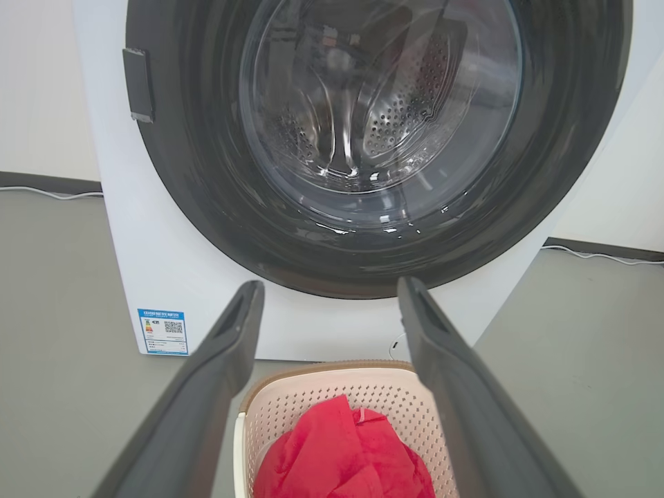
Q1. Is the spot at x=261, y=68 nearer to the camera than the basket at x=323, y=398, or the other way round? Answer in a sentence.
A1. Between the basket at x=323, y=398 and the spot at x=261, y=68, the lens is nearest to the spot at x=261, y=68.

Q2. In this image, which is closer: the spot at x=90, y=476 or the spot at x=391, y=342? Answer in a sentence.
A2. The spot at x=90, y=476 and the spot at x=391, y=342 differ in depth, and the closer of them is the spot at x=90, y=476.

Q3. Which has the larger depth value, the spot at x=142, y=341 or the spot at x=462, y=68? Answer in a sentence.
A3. Out of the spot at x=142, y=341 and the spot at x=462, y=68, the one further from the camera is the spot at x=142, y=341.

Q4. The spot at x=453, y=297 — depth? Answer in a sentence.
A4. The depth of the spot at x=453, y=297 is 53.6 cm.

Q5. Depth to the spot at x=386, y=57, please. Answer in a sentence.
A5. The image puts the spot at x=386, y=57 at a depth of 35.4 cm.

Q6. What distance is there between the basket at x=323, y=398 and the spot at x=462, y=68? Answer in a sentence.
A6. Going straight from the basket at x=323, y=398 to the spot at x=462, y=68 covers 46.5 cm.

